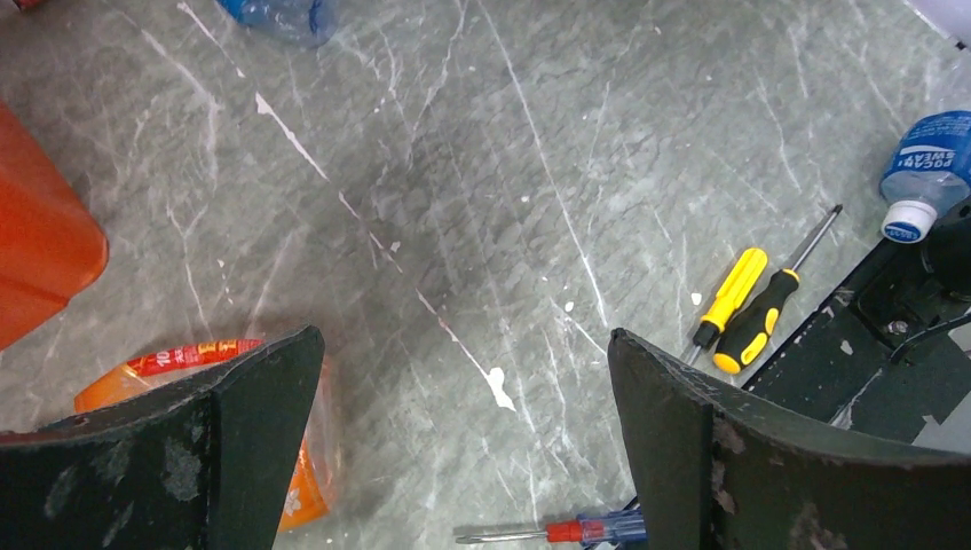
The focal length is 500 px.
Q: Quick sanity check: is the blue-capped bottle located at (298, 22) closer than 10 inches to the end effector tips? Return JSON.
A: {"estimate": false}
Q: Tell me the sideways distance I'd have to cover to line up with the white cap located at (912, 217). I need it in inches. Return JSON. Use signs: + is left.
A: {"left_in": -13.9}
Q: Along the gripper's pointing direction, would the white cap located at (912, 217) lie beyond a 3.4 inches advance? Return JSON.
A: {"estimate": true}
